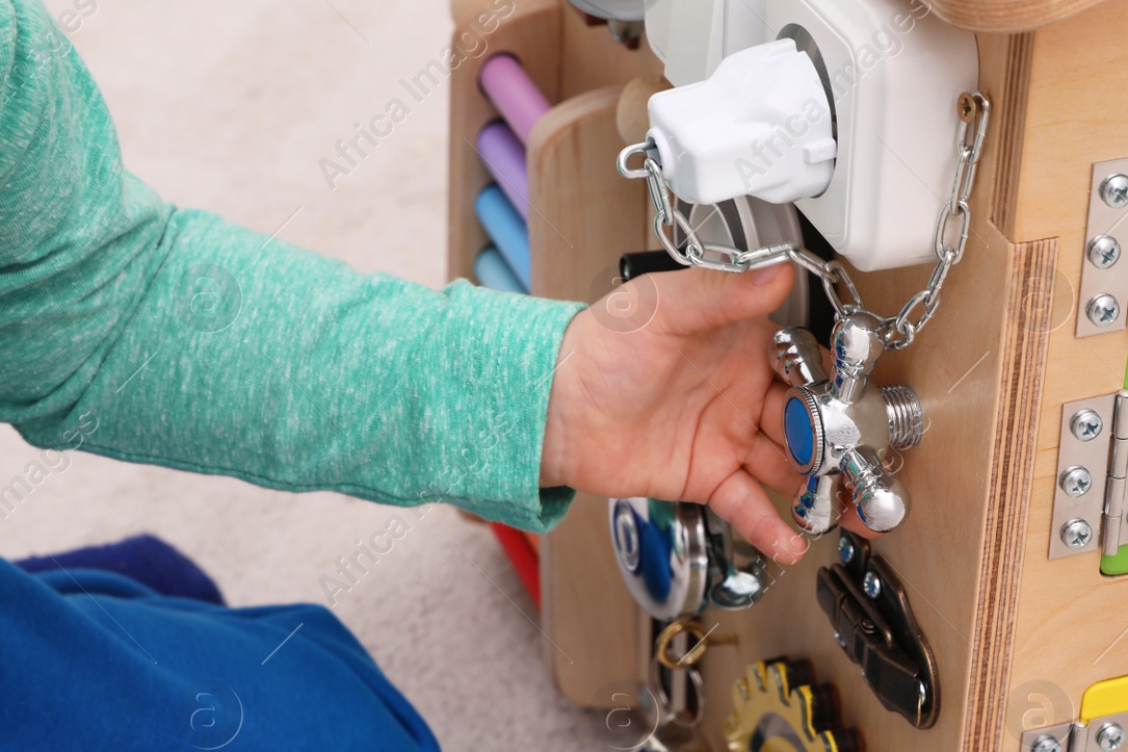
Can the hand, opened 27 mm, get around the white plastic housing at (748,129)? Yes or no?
no
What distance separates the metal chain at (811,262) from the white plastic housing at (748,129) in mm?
around 53 mm
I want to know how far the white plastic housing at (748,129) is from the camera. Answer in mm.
around 671 mm
